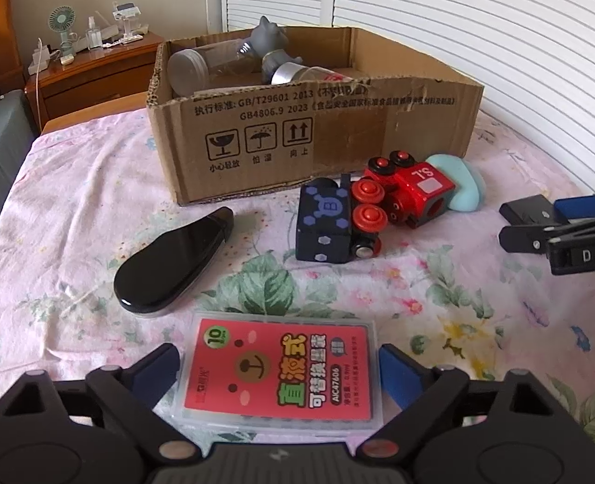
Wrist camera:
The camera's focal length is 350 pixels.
[request] The cardboard box at (315, 132) — depth? (Unit: cm) No need to be exact. Tell me briefly.
[reply] About 21 centimeters.
[request] Estimate depth: the surface at (267, 47). (Unit: cm) No need to be exact. Tell me briefly.
[reply] Approximately 34 centimeters.
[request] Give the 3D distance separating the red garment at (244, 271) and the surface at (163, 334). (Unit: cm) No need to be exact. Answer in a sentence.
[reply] The camera can't see the red garment from here.
[request] What's the length of the vector from the surface at (51, 274) to the grey figurine at (269, 44)? (Unit: cm) No need to be exact. Tell me briefly.
[reply] Estimated: 31 centimeters.
[request] What depth would a depth sensor at the camera report for the surface at (471, 368)? (Unit: cm) No need to be exact. Answer in a sentence.
[reply] I'd estimate 15 centimeters.
[request] Locate a red card case and estimate the distance from the camera (cm).
[reply] (283, 373), 13 centimeters
